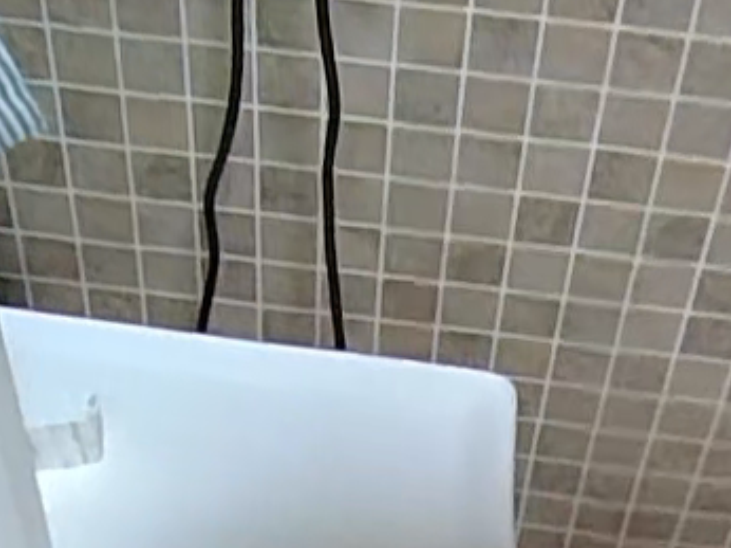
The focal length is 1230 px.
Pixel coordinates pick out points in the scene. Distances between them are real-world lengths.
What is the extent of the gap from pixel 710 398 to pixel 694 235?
0.145 meters

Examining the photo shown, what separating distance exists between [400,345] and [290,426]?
0.640 feet

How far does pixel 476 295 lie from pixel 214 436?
0.755ft

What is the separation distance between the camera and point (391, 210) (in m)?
0.799

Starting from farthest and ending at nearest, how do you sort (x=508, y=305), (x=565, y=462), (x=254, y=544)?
(x=565, y=462), (x=508, y=305), (x=254, y=544)

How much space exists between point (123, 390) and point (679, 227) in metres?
0.356

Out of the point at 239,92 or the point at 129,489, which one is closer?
the point at 129,489

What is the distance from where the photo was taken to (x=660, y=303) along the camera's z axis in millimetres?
820

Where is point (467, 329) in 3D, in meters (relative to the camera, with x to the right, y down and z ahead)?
(0.072, 0.038, 0.858)

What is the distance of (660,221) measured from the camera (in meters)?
0.772

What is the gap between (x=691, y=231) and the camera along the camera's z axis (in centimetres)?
77.6

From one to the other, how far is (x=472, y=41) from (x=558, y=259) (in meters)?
0.174

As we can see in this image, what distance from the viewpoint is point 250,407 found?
0.695 metres

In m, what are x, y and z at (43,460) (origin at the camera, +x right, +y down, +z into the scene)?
(-0.161, 0.093, 0.631)

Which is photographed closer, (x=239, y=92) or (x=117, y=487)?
(x=117, y=487)

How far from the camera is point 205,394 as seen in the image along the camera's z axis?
0.693 meters

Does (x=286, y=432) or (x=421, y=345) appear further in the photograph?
(x=421, y=345)

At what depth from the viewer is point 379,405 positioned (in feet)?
2.291

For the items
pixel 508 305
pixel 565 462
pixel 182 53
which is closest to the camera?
pixel 182 53

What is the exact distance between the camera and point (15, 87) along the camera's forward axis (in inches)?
21.64

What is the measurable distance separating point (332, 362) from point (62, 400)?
0.491ft

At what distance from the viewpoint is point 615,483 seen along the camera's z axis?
95.4 cm

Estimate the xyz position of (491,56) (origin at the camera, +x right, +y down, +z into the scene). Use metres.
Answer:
(0.073, -0.127, 0.711)
